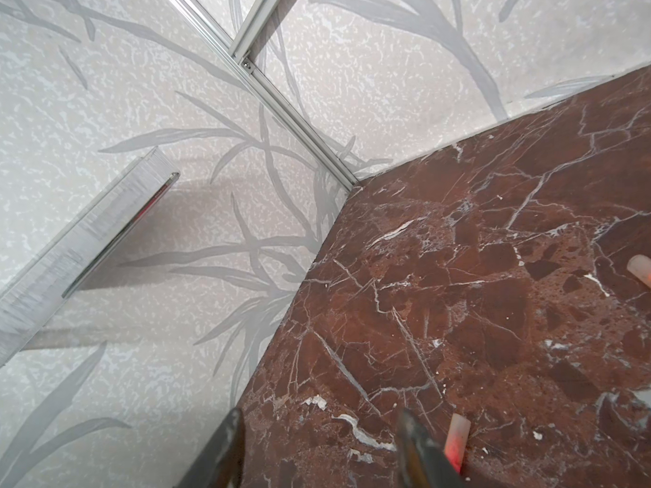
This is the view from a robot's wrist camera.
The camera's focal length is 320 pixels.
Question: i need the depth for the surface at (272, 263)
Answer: 0.734 meters

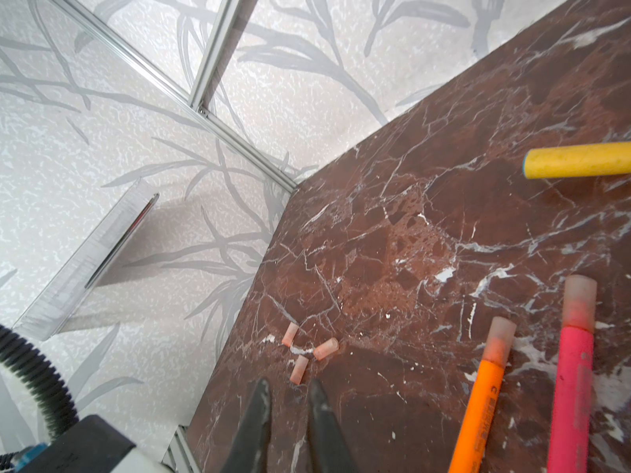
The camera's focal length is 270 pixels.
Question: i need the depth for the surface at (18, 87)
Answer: 0.545 meters

